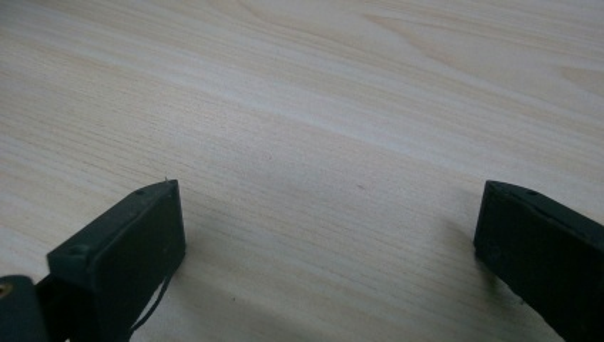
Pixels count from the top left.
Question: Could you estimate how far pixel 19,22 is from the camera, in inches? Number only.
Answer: 5.8

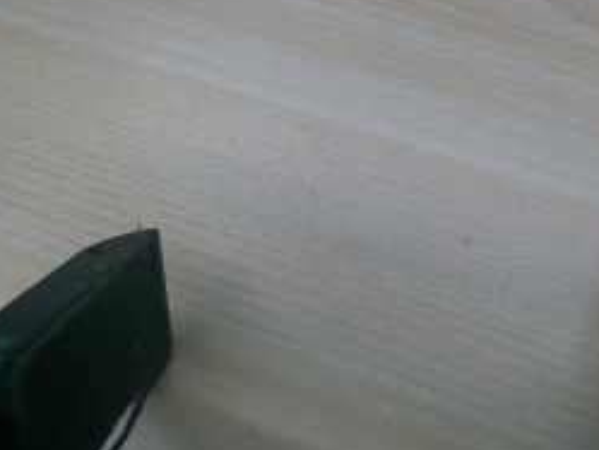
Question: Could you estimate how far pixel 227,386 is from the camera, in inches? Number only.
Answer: 3.9

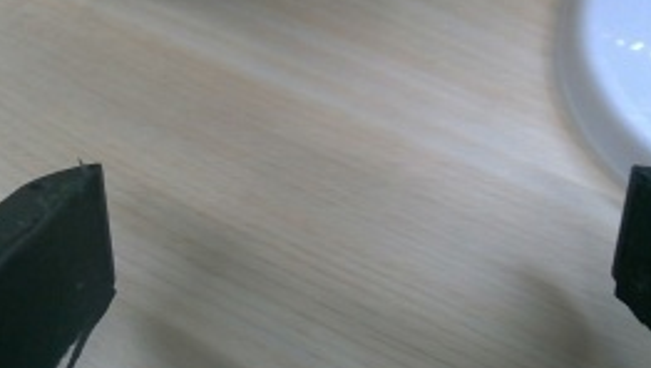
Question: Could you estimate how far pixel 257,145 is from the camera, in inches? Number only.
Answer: 4.7

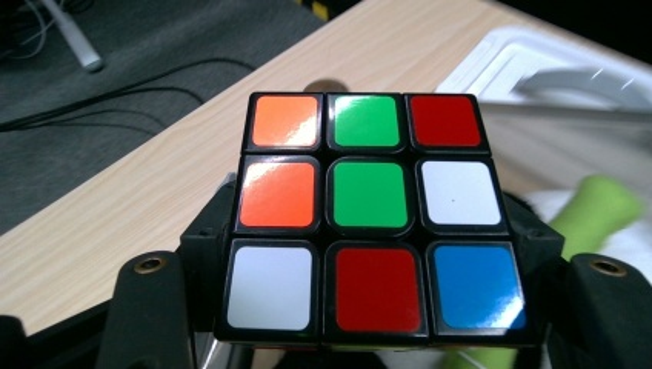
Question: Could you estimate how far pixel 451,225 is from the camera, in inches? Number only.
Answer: 2.9

